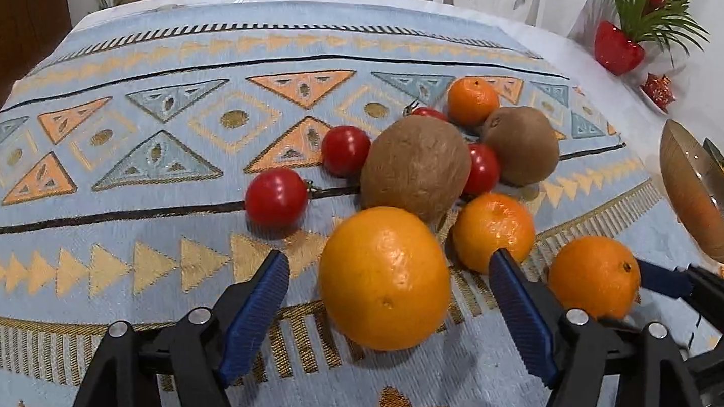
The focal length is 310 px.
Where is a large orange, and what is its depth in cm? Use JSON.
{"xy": [383, 277], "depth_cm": 9.3}
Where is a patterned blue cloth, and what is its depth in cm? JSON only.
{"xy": [133, 132], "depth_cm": 15.1}
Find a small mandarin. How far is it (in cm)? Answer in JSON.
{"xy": [493, 226], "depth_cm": 14.3}
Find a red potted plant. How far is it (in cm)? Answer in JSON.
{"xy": [619, 51], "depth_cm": 58.4}
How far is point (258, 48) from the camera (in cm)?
23.3
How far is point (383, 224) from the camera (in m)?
0.10
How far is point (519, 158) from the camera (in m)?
0.18
